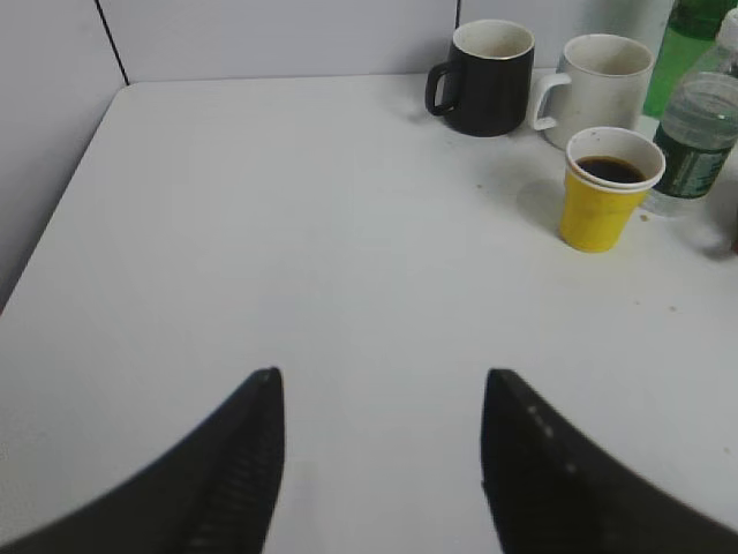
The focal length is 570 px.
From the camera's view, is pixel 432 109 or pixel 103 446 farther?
pixel 432 109

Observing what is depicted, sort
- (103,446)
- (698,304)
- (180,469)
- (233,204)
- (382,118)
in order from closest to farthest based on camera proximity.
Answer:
(180,469)
(103,446)
(698,304)
(233,204)
(382,118)

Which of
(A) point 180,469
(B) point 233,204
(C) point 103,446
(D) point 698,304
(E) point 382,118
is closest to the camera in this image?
(A) point 180,469

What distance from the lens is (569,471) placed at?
0.079 m

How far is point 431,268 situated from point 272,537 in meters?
0.233

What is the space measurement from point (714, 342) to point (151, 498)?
442 mm

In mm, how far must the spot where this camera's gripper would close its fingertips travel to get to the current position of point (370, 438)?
261

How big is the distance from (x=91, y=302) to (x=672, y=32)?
58.1 cm

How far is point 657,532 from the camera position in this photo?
64 millimetres

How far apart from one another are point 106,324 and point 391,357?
217 millimetres

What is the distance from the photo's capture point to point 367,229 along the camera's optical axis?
50.3cm

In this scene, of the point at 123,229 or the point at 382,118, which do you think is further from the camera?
the point at 382,118

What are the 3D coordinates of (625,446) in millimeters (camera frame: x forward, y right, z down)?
(362, 162, 119)

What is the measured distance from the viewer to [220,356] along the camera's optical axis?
1.354 feet

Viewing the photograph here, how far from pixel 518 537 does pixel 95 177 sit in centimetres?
56.0

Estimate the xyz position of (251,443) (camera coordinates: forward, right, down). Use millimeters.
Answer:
(94, -19, 31)

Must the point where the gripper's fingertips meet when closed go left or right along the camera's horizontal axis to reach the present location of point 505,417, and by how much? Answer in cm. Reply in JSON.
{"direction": "right", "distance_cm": 2.1}

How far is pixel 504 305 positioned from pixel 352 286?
120 millimetres

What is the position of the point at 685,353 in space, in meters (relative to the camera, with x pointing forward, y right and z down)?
(0.409, 0.226, 0.069)

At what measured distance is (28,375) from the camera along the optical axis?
0.404 meters

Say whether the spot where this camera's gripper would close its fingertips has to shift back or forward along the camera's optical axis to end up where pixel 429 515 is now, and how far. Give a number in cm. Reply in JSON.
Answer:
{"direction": "forward", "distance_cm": 21.5}

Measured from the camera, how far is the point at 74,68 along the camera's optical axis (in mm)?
590

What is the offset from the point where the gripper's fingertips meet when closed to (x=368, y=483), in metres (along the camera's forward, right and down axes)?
(0.229, -0.003, 0.102)

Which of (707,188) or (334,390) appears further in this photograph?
(707,188)

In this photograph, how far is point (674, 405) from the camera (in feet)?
1.249

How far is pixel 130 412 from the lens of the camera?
384 millimetres

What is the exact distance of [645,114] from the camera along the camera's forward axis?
24.19 inches
